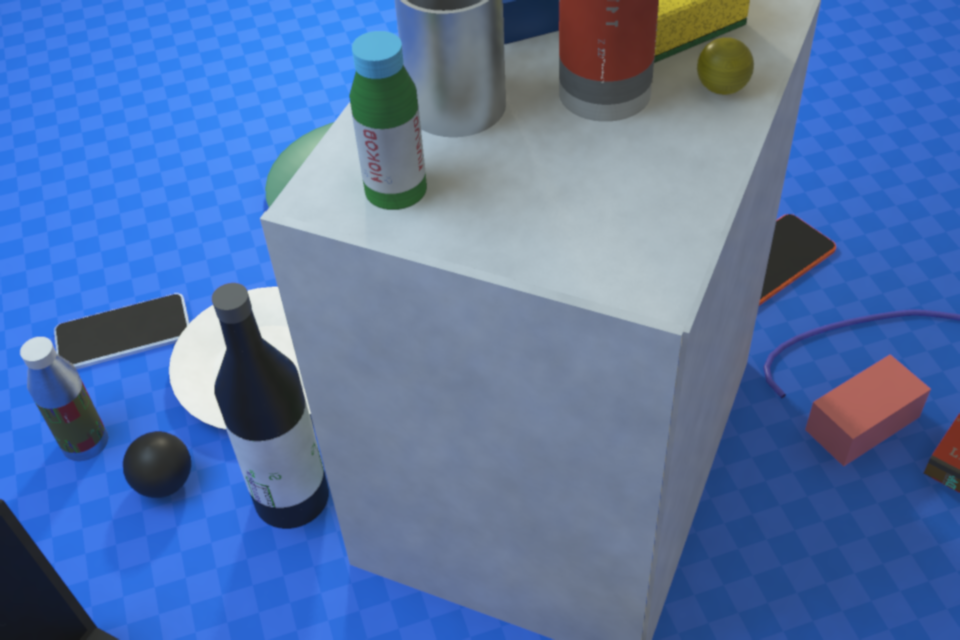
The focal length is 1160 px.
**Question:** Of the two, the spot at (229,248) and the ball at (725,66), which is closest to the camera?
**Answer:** The ball at (725,66).

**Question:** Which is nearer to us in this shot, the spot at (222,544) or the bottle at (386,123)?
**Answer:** The bottle at (386,123).

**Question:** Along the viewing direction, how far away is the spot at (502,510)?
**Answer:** Around 92.5 centimetres.

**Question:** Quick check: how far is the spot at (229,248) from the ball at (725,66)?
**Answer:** Around 77.4 centimetres.

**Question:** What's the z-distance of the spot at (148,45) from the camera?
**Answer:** Around 169.2 centimetres.

